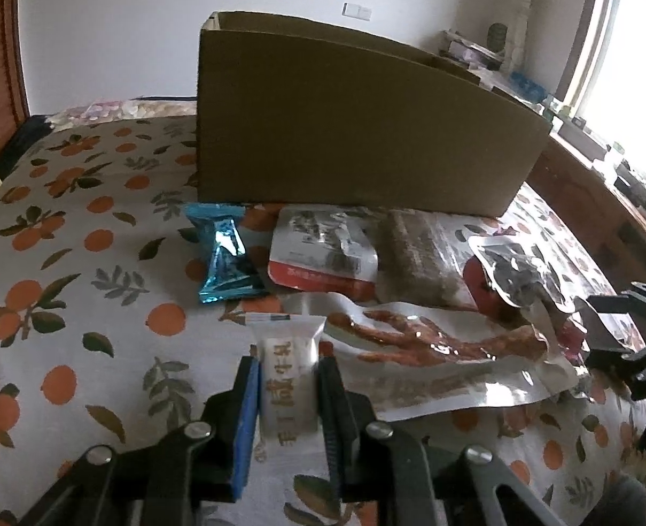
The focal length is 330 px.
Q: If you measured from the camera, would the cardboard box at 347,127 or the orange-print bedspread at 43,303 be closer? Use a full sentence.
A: Of the cardboard box at 347,127 and the orange-print bedspread at 43,303, the one in front from the camera's view is the orange-print bedspread.
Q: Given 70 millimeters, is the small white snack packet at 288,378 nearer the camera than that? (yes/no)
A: no
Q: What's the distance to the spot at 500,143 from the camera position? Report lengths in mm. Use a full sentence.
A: Relative to the camera, the spot at 500,143 sits at a depth of 243 millimeters.
